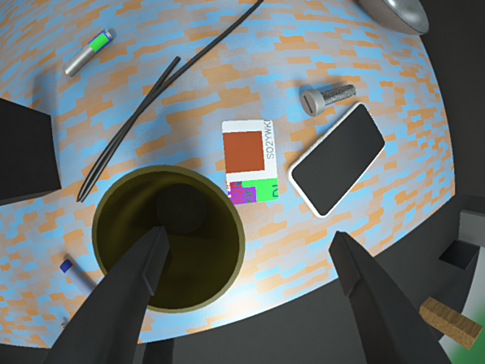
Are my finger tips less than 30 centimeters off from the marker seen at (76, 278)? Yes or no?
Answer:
Yes.
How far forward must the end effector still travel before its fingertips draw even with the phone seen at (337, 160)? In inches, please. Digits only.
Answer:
5.1
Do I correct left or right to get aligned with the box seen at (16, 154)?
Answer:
left
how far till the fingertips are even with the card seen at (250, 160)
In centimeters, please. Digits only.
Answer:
11.6
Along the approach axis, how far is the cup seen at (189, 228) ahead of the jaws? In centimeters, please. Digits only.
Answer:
7.3
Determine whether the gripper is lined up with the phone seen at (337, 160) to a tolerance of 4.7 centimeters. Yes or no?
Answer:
No.
